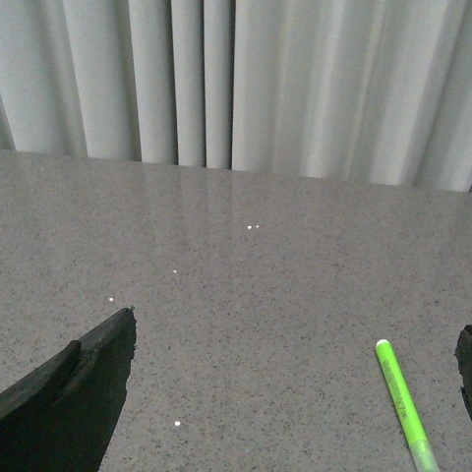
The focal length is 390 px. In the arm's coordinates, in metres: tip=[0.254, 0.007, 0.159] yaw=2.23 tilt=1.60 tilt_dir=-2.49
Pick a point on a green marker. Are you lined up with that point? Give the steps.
Green marker: at (424, 456)
Going straight down, the gripper lands: below the picture
Gap right in the picture ≈ 0.119 m
Gap up in the picture ≈ 0.099 m
Picture right, in the arm's axes = (cos(yaw), sin(yaw)) = (cos(2.23), sin(2.23)) = (-0.612, 0.790)
Picture up, in the arm's axes = (-sin(yaw), cos(yaw)) = (-0.790, -0.612)
Move = gap right × picture right + gap up × picture up = 0.119 × (-0.612, 0.790) + 0.099 × (-0.790, -0.612) = (-0.151, 0.033) m
Goal = tip + move = (0.254, 0.007) + (-0.151, 0.033) = (0.103, 0.040) m
Length of the move = √((-0.151)² + 0.033²) = 0.155 m
Lined up (within 0.02 m)? 0.155 ≥ 0.02, so no
